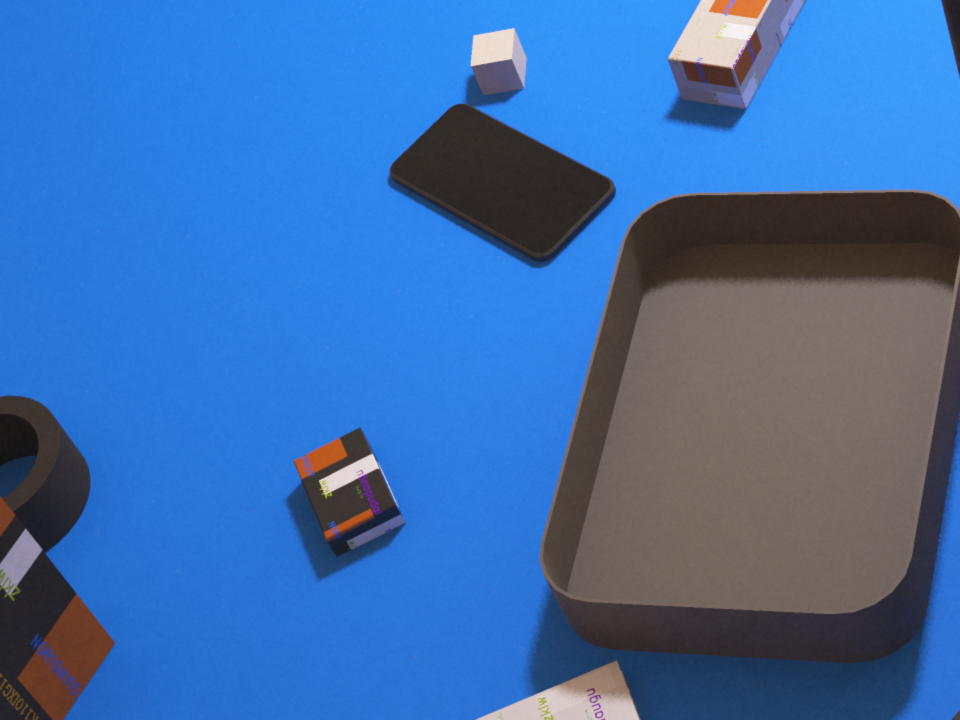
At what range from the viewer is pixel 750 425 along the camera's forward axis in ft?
5.003

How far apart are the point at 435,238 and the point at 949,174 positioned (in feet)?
1.140

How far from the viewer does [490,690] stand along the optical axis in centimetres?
146.8

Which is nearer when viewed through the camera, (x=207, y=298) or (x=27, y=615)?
(x=27, y=615)

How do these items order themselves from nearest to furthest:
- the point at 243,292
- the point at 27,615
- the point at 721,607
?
the point at 721,607, the point at 27,615, the point at 243,292

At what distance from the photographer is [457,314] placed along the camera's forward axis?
1659mm

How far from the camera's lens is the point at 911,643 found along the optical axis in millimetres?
1402

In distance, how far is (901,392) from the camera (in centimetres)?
150.6

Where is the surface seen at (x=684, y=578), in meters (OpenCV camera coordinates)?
(0.120, 0.128, 1.471)

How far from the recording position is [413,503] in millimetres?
1572

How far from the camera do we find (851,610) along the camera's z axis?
1365 mm

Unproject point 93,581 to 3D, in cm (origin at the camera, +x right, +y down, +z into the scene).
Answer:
(-24.8, 14.2, 161.3)

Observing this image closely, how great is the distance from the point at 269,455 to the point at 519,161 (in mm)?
270

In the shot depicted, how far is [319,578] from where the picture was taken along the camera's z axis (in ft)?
5.112

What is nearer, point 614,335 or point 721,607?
point 721,607

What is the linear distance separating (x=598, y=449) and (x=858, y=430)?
0.522 ft

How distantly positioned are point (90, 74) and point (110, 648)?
21.20 inches
